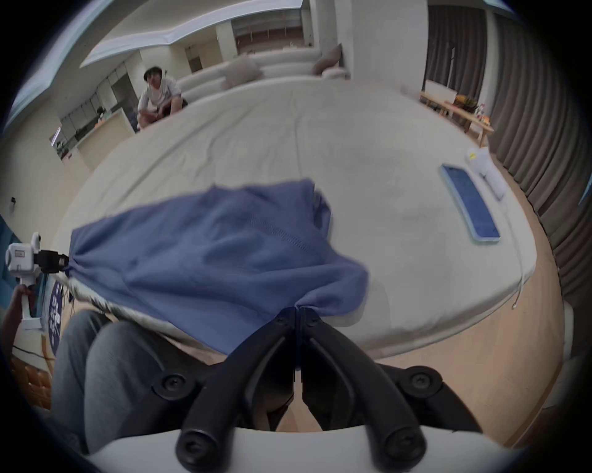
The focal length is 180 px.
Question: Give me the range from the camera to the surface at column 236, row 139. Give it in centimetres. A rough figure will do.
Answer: Seen from the camera, the surface at column 236, row 139 lies at a depth of 32 centimeters.

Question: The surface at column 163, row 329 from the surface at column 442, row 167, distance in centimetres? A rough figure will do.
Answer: In the real scene, the surface at column 163, row 329 and the surface at column 442, row 167 are separated by 50 centimeters, point to point.

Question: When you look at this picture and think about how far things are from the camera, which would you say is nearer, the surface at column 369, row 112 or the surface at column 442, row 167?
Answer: Weighing the surface at column 369, row 112 against the surface at column 442, row 167 for camera distance, the nearer is the surface at column 442, row 167.

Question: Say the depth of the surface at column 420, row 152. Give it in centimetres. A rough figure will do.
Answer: The surface at column 420, row 152 sits 25 centimeters from the camera.

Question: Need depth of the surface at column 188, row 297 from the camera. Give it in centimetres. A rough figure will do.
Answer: Relative to the camera, the surface at column 188, row 297 sits at a depth of 15 centimeters.

